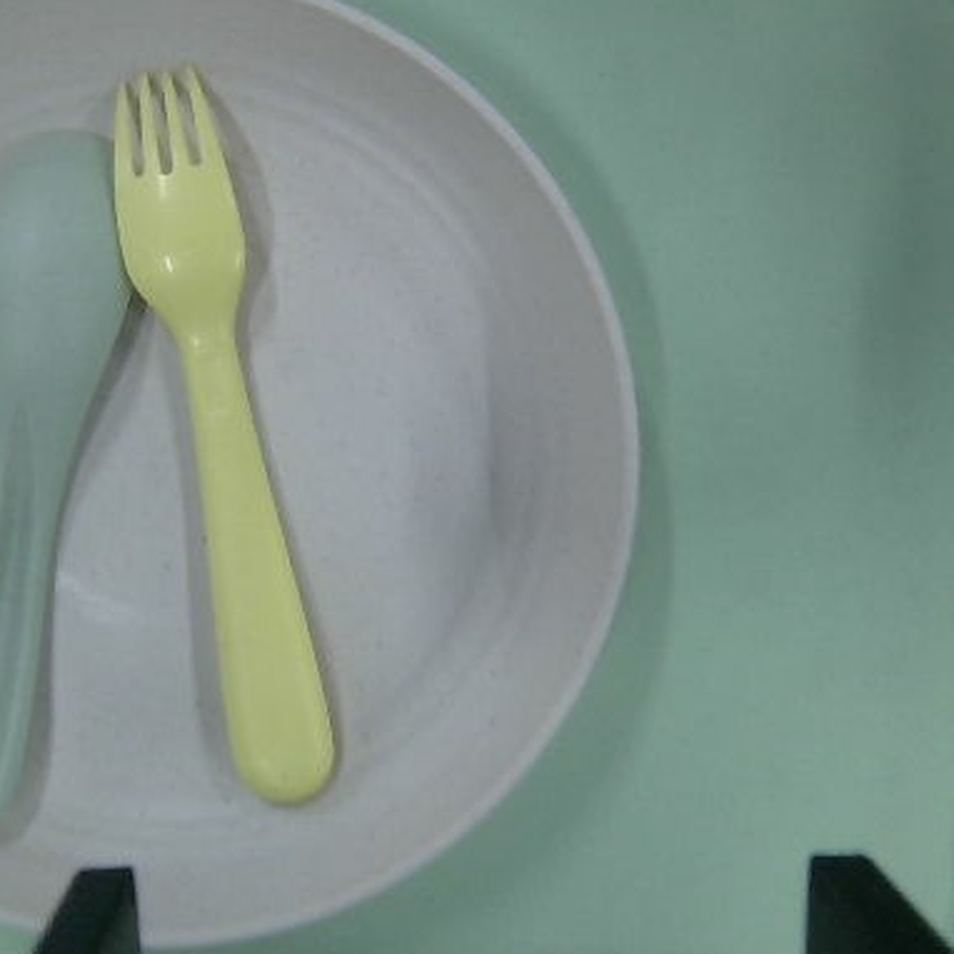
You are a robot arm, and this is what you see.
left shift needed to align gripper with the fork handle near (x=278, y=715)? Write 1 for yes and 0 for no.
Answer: 1
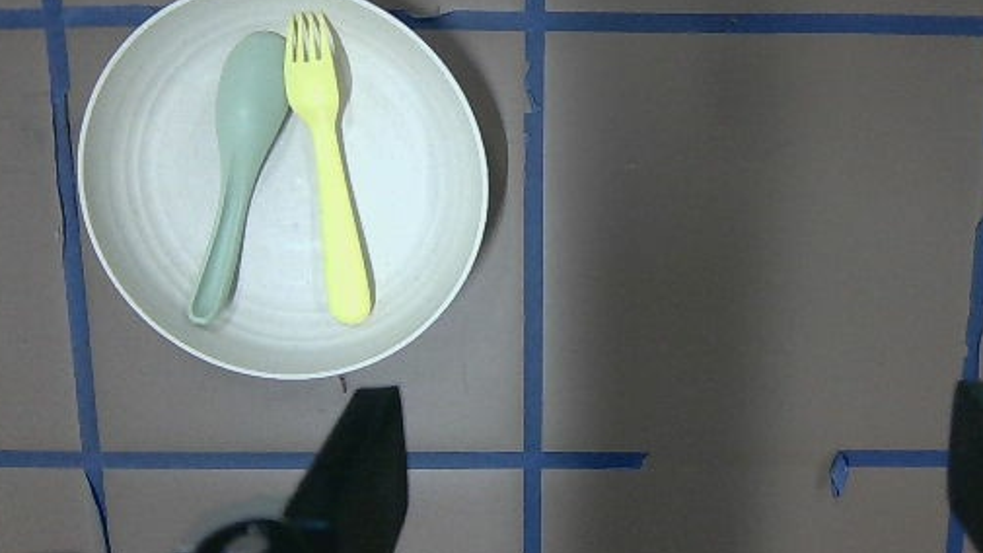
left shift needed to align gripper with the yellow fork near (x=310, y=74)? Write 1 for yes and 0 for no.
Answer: 1
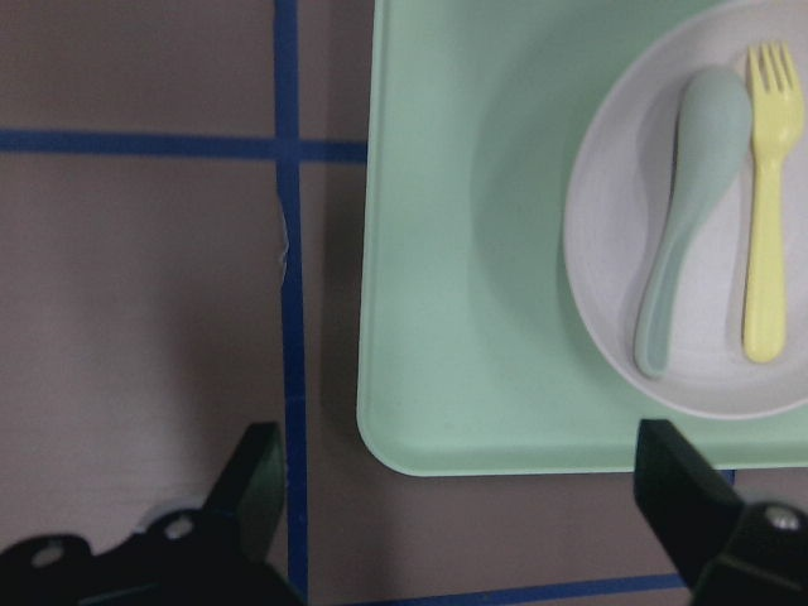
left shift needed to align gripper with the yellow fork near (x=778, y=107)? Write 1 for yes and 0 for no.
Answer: 0
